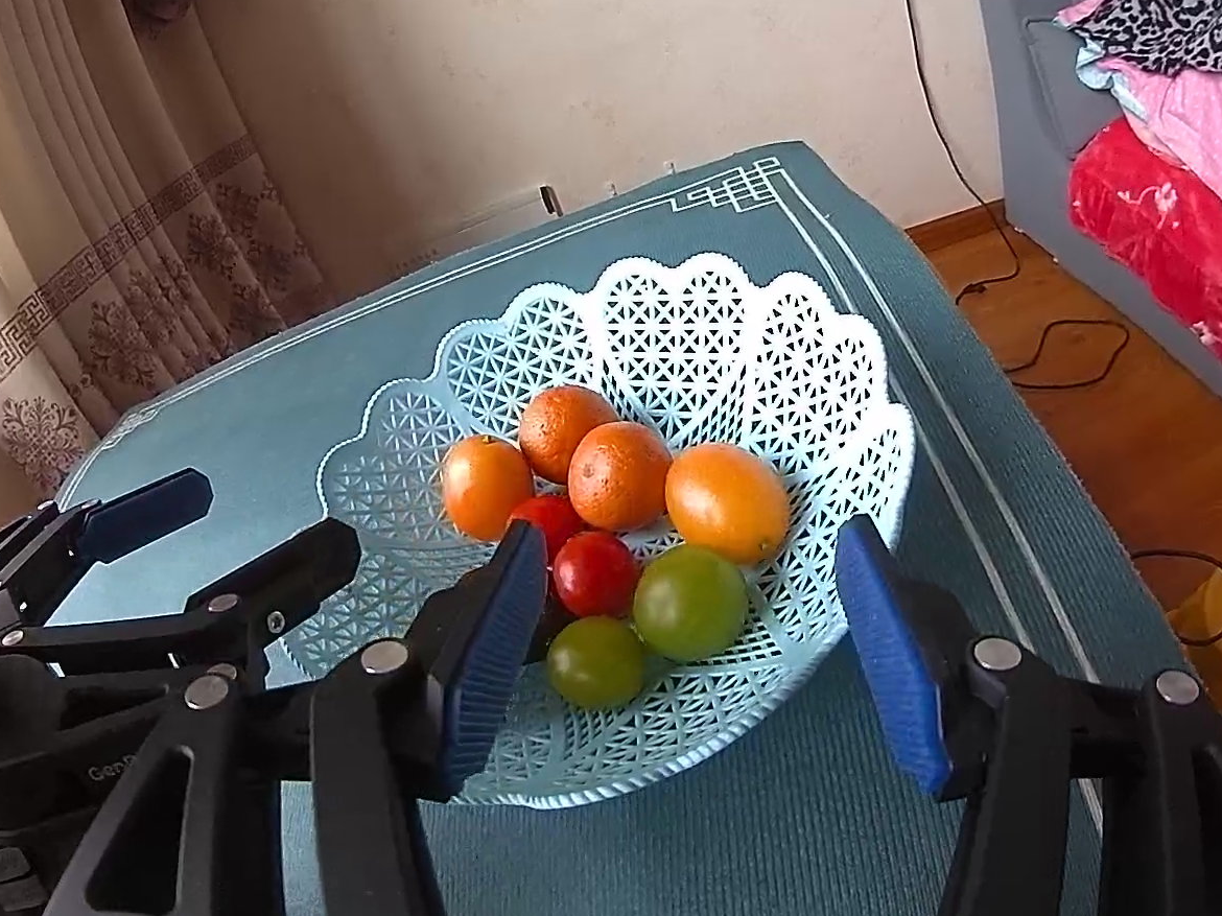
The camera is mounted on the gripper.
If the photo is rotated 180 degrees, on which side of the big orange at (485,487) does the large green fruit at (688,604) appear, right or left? Left.
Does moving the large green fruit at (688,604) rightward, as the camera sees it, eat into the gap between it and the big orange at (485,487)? No.
